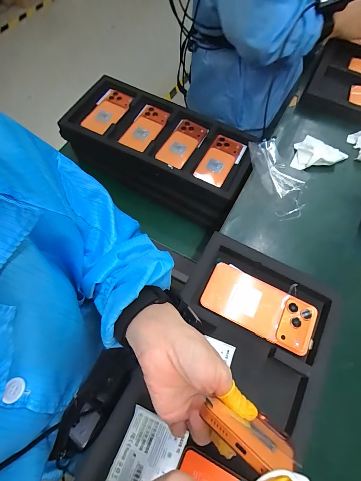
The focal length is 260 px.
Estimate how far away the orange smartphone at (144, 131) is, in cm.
70.6
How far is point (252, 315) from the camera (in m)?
0.393
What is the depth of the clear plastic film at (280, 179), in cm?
51.6
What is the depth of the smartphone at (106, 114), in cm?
71.8
